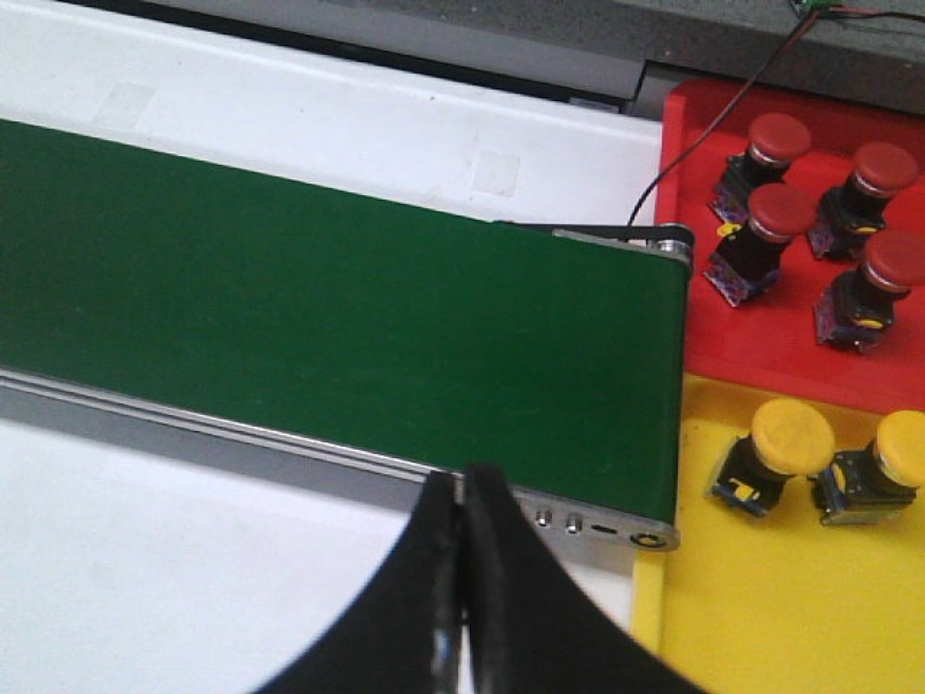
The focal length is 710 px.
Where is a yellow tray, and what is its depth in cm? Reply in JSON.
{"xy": [782, 603], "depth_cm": 36.4}
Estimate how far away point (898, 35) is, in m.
0.470
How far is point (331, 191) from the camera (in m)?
0.402
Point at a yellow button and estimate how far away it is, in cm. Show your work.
Location: (795, 440)
Edge pixels: (752, 436), (833, 436)
Apparent size = 833 - 752 = 81 px
True size ≈ 3.6 cm
Distance = focal length * true size / apparent size = 710 * 3.6 / 81 = 31.6 cm
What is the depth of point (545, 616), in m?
0.072
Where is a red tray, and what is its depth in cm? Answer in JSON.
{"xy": [759, 343], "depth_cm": 44.6}
